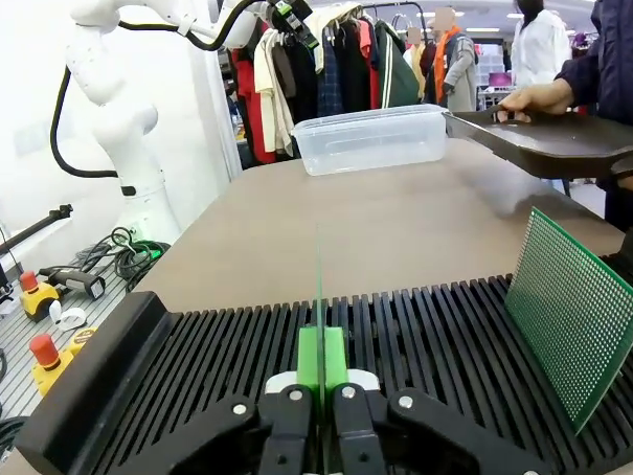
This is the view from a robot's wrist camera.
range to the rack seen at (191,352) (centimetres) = 25.3
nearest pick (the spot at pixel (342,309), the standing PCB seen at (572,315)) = standing PCB seen at (572,315)
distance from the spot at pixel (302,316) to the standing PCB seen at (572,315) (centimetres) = 18.6
